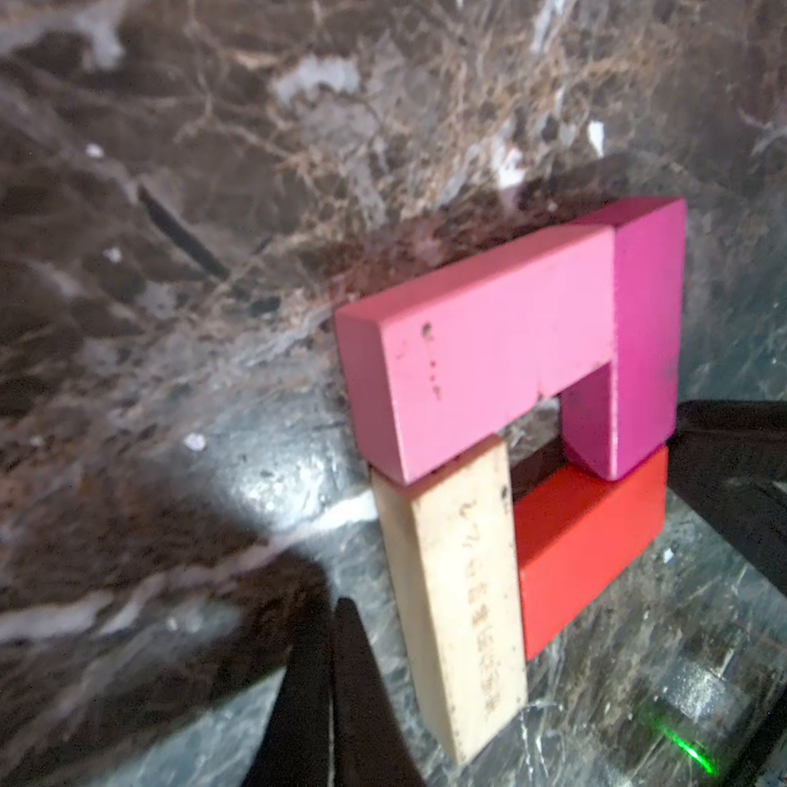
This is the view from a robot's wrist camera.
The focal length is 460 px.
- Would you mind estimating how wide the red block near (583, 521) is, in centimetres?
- about 3.3 centimeters
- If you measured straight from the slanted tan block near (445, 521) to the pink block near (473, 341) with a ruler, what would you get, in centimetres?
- about 3.3 centimeters
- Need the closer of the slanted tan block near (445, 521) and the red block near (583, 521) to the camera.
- the slanted tan block
